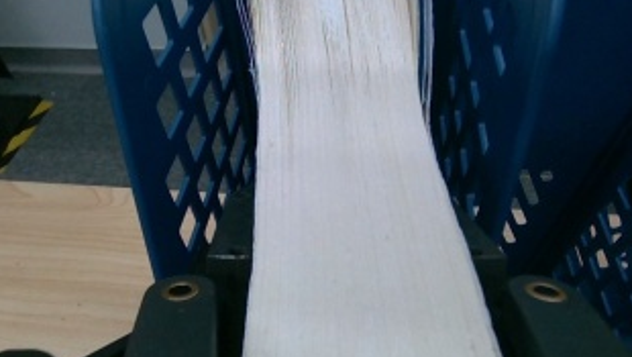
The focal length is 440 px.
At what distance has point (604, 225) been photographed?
8.02 inches

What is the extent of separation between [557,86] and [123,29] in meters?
0.16

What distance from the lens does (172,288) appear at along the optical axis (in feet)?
0.23

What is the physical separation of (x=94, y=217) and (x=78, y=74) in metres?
1.38

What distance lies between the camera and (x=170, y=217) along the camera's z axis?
0.11 m

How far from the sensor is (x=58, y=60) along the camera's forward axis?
5.007 ft

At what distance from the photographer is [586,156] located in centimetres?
20.7

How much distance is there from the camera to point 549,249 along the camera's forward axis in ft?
0.82

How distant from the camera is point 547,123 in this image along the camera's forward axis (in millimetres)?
196

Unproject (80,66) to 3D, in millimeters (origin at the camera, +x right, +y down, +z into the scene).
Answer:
(-836, -398, 1537)

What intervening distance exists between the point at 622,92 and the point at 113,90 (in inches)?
7.36

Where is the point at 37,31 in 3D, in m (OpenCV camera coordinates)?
(-0.937, -0.495, 1.452)

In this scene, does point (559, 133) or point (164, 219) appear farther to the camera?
point (559, 133)

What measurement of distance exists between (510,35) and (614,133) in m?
0.13

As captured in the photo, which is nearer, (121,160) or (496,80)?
(496,80)

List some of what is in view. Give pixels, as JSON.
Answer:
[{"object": "upright book", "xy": [353, 198]}]

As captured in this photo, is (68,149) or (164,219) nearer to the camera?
(164,219)

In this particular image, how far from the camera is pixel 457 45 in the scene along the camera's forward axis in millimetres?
141
